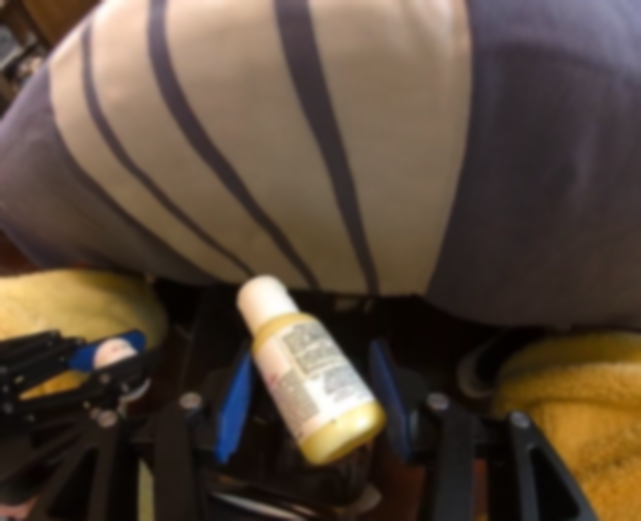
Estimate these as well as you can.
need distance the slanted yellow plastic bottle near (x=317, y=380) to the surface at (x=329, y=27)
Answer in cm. 10.2 cm.
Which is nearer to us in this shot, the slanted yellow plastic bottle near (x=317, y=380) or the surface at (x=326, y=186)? The slanted yellow plastic bottle near (x=317, y=380).
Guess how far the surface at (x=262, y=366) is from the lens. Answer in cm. 9.7 cm.
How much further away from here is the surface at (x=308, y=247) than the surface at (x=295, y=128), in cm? 8.9 cm.
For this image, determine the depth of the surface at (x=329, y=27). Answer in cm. 5.9 cm.
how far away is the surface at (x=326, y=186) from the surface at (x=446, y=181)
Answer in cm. 4.9 cm.
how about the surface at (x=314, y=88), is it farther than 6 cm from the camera Yes.
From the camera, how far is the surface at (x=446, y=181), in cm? 9.7 cm.
